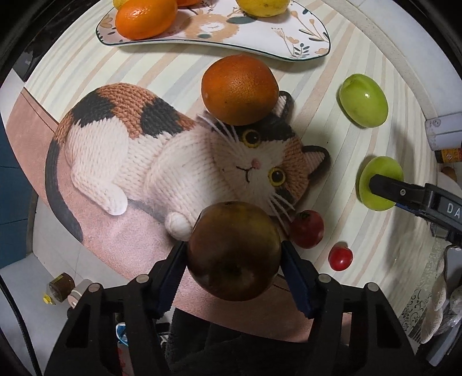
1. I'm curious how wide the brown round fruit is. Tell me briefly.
For the brown round fruit, the width is 5.3 cm.
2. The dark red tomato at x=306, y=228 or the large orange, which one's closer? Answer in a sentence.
Weighing the large orange against the dark red tomato at x=306, y=228 for camera distance, the nearer is the large orange.
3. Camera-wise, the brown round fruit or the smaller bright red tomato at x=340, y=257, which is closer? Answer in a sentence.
Weighing the brown round fruit against the smaller bright red tomato at x=340, y=257 for camera distance, the nearer is the brown round fruit.
